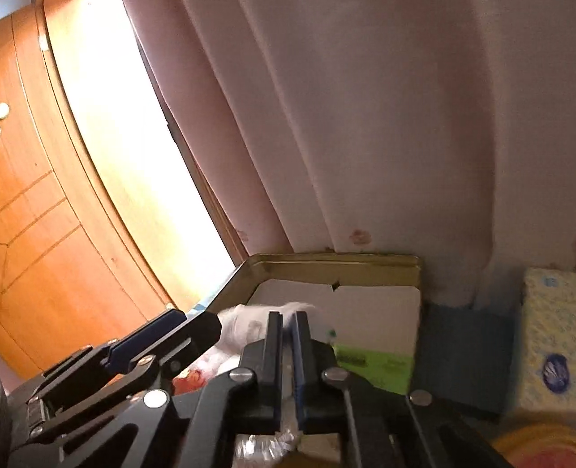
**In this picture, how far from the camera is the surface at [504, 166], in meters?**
0.138 m

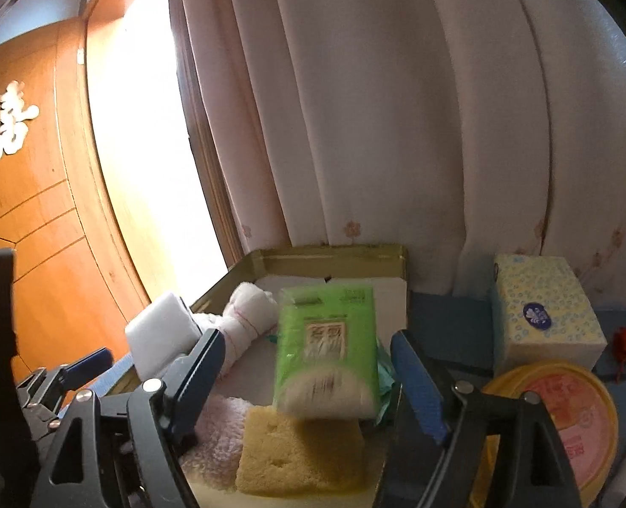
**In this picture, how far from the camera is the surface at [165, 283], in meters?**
1.044 m

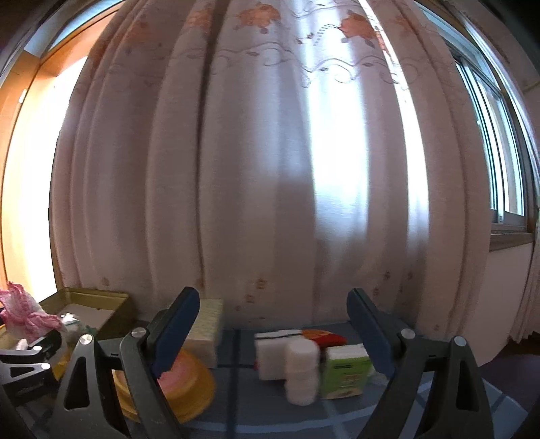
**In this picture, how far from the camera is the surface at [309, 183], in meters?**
0.310 m

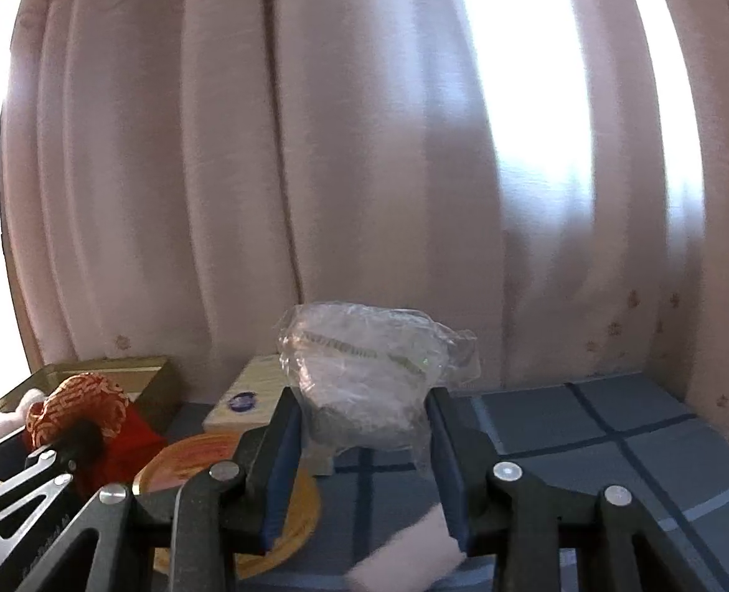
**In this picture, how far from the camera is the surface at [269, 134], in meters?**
0.302 m

